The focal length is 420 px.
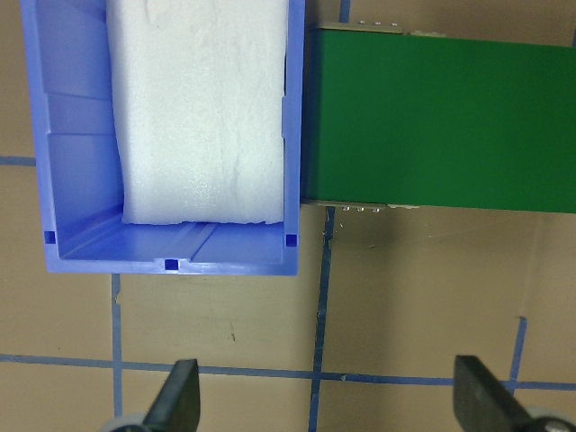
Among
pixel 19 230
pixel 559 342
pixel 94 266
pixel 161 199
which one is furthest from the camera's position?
pixel 559 342

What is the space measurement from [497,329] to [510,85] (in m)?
0.286

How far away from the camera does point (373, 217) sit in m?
0.468

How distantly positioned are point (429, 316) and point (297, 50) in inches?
13.57

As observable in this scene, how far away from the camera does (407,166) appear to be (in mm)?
385

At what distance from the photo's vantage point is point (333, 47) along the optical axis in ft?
1.196

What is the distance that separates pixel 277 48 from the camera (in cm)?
39.9

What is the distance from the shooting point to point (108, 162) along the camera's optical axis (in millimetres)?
407

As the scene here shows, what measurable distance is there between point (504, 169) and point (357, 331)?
0.242 m

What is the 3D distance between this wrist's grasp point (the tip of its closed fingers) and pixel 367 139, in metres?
0.261

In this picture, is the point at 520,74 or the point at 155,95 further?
the point at 155,95

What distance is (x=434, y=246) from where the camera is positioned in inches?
18.72

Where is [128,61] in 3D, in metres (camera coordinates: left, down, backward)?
(0.156, -0.150, -0.401)

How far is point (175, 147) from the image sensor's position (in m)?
0.417

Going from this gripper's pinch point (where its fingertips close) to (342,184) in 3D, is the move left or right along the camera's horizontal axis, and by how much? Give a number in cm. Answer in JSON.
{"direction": "right", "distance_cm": 3.6}

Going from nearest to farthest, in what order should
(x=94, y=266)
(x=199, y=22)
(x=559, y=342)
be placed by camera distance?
(x=94, y=266) < (x=199, y=22) < (x=559, y=342)

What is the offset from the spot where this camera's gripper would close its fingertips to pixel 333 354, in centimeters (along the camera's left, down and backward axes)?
(-3.9, 10.7, -34.2)

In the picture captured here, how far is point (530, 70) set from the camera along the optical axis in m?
0.369

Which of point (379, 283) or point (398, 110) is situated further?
point (379, 283)

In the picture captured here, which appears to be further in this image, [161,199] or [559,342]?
[559,342]

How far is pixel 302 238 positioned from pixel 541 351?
1.059ft

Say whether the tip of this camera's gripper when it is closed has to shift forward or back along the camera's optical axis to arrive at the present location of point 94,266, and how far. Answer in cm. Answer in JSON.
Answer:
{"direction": "forward", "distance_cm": 17.4}

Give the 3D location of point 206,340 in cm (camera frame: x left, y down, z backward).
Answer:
(10.0, 14.7, -49.8)

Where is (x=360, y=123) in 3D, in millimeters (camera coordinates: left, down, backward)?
(-63, -85, -377)

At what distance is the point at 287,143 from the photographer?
12.35 inches

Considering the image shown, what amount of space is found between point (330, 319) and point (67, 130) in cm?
33.7

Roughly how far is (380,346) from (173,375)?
0.410m
